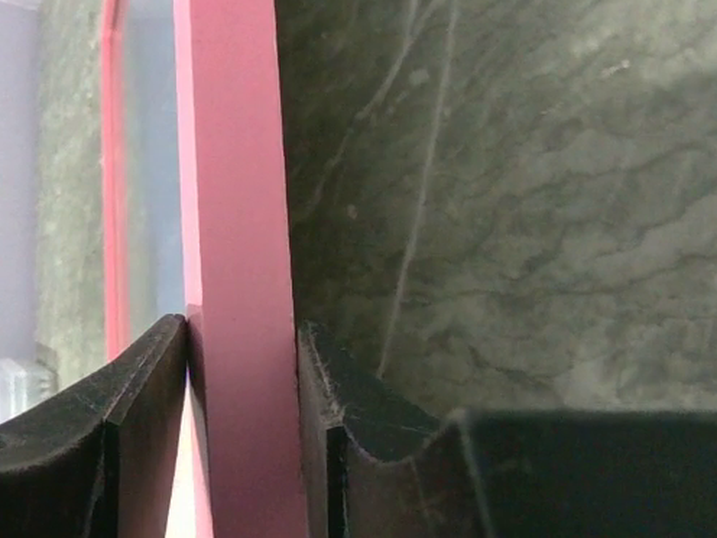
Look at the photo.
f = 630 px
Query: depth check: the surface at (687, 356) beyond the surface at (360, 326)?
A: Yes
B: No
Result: B: No
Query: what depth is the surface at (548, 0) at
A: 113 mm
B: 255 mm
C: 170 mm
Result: C: 170 mm
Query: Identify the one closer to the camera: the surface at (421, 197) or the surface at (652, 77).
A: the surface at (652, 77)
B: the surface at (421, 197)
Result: A: the surface at (652, 77)
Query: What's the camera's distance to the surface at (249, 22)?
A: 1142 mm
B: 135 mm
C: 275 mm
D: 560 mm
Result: B: 135 mm
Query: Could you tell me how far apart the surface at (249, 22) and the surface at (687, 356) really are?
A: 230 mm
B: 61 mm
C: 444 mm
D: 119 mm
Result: D: 119 mm
